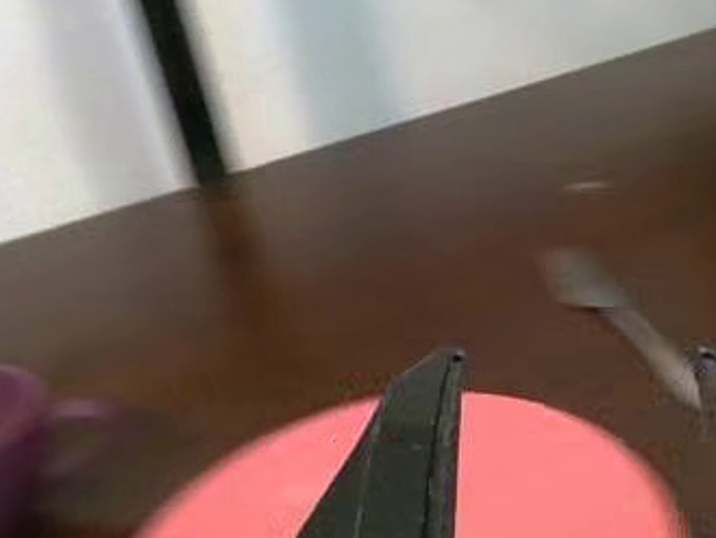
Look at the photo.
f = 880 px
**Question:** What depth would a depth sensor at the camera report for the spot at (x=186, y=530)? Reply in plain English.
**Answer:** Close to 345 millimetres.

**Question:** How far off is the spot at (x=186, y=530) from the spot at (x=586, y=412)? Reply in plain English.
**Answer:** It comes to 169 millimetres.

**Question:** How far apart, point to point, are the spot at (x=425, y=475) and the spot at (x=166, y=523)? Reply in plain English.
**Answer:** Somewhere around 292 millimetres.

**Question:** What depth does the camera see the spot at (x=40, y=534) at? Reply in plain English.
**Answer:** Depth: 387 millimetres.

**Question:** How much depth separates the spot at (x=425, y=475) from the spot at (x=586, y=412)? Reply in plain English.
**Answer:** The spot at (x=586, y=412) is 295 millimetres farther back.

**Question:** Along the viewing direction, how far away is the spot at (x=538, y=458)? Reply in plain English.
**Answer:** About 336 millimetres.

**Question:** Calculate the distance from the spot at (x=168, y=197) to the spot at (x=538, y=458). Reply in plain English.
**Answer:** Just about 474 millimetres.

